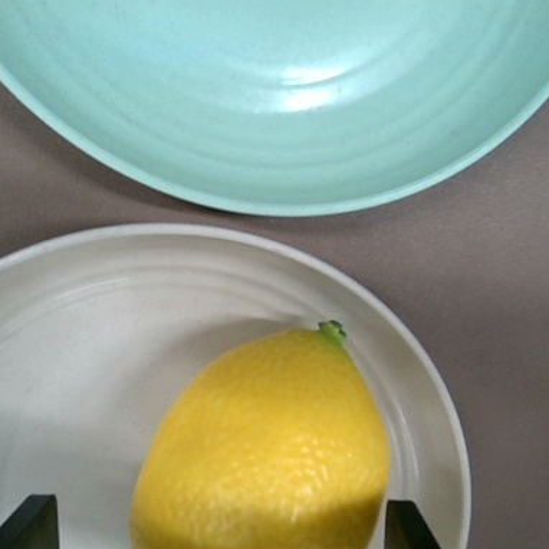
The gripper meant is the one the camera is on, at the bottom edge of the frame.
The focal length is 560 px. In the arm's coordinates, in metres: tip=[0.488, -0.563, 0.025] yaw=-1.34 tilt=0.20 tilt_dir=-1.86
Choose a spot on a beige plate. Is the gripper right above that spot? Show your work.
Beige plate: at (9, 397)
Spot straight below the gripper: (222, 525)
Gap right in the picture ~ -0.063 m
Gap up in the picture ~ 0.035 m
Picture right, in the arm's axes = (cos(yaw), sin(yaw)) = (cos(-1.34), sin(-1.34)) = (0.229, -0.973)
Picture up, in the arm's axes = (-sin(yaw), cos(yaw)) = (0.973, 0.229)
Move = gap right * picture right + gap up * picture up = -0.063 * (0.229, -0.973) + 0.035 * (0.973, 0.229) = (0.020, 0.069) m
Target = tip + move = (0.488, -0.563) + (0.020, 0.069) = (0.508, -0.494) m
Length of the move = sqrt(0.020**2 + 0.069**2) = 0.072 m
Lined up (within 0.02 m)? 0.072 >= 0.02, so no
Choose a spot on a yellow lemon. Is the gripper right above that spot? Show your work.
Yellow lemon: at (262, 482)
Spot straight below the gripper: (222, 525)
Gap right in the picture ~ 0.007 m
Gap up in the picture ~ 0.028 m
Picture right, in the arm's axes = (cos(yaw), sin(yaw)) = (cos(-1.34), sin(-1.34)) = (0.229, -0.973)
Picture up, in the arm's axes = (-sin(yaw), cos(yaw)) = (0.973, 0.229)
Move = gap right * picture right + gap up * picture up = 0.007 * (0.229, -0.973) + 0.028 * (0.973, 0.229) = (0.029, 0.000) m
Target = tip + move = (0.488, -0.563) + (0.029, 0.000) = (0.517, -0.563) m
Length of the move = sqrt(0.029**2 + 0.000**2) = 0.029 m
Lined up (within 0.02 m)? 0.029 >= 0.02, so no
